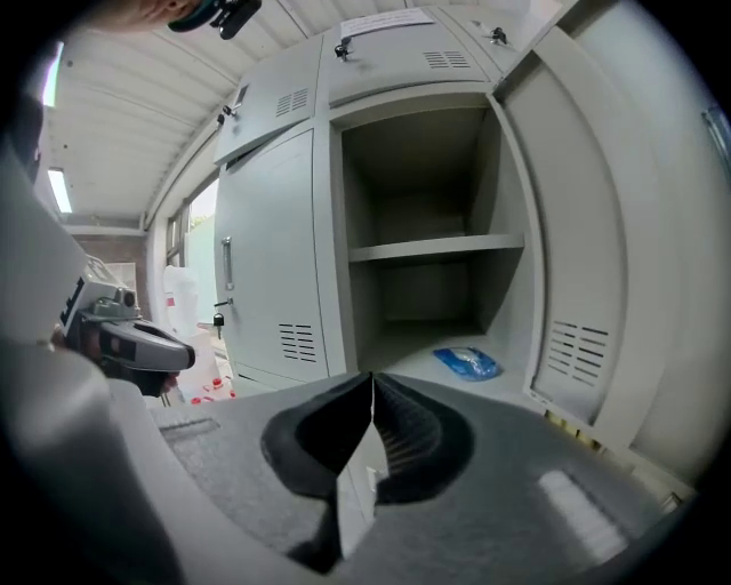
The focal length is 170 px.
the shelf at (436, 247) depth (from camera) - 0.234 meters
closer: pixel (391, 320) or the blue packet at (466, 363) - The blue packet at (466, 363)
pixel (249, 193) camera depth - 0.268 meters
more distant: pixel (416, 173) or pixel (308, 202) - Pixel (416, 173)
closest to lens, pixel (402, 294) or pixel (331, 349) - Pixel (331, 349)
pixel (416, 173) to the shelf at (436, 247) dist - 0.326 meters
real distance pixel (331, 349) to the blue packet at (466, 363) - 0.209 meters
